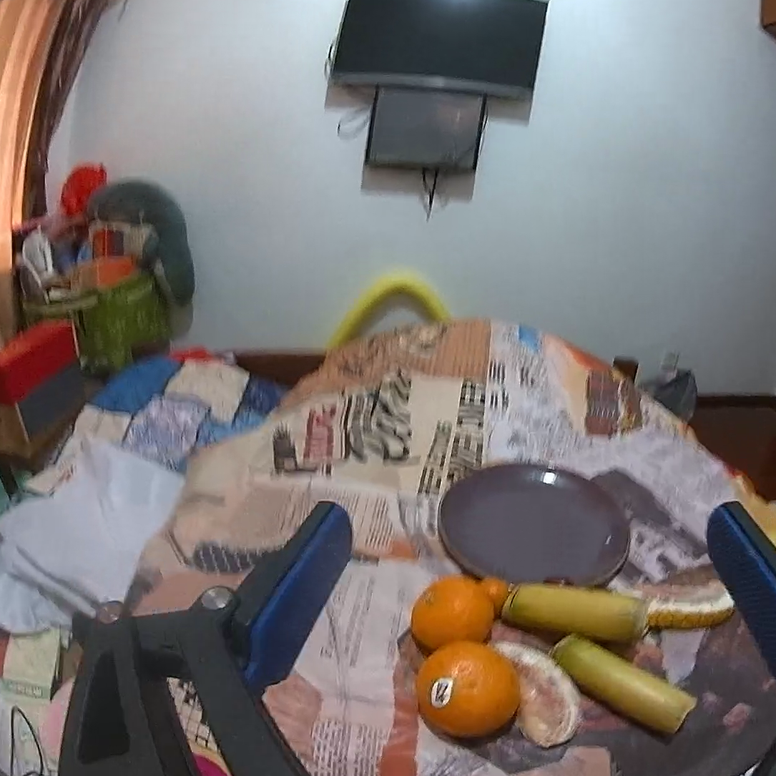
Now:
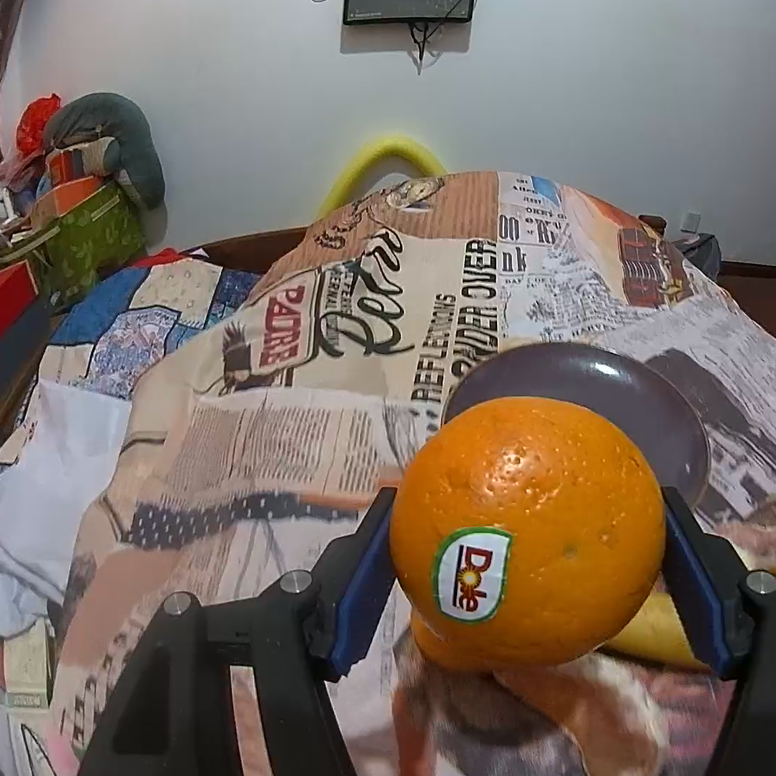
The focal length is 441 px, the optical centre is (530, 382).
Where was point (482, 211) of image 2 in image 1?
[476, 356]
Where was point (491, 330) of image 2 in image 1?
[478, 453]
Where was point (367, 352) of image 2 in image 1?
[385, 459]
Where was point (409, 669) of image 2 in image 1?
[406, 653]
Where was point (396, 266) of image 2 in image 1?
[406, 397]
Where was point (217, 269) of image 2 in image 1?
[245, 375]
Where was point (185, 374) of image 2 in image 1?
[240, 457]
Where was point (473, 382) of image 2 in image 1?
[460, 488]
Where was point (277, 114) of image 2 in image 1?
[301, 240]
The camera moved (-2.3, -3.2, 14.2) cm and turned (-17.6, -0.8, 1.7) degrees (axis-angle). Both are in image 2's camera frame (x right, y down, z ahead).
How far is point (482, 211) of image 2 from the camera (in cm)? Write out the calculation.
Same point in image 1: (476, 356)
Lens distortion: too large to triangulate
Depth ≈ 62.4 cm
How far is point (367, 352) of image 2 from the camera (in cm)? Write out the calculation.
Same point in image 1: (385, 459)
Lens distortion: too large to triangulate
Depth ≈ 37.6 cm
